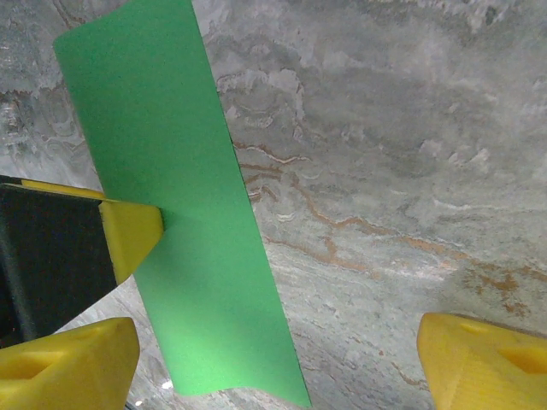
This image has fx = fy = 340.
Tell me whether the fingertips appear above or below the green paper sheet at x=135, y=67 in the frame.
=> In the frame, the fingertips are below the green paper sheet at x=135, y=67.
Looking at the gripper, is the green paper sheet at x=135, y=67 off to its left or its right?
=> Left, as far as I can tell.
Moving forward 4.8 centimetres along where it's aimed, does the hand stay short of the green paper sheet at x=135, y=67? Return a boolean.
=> true
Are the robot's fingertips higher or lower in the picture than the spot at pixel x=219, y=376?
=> In the picture, the robot's fingertips appear higher than the spot at pixel x=219, y=376.
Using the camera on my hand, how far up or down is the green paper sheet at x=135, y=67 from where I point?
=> Nudge it 6.4 centimetres up.
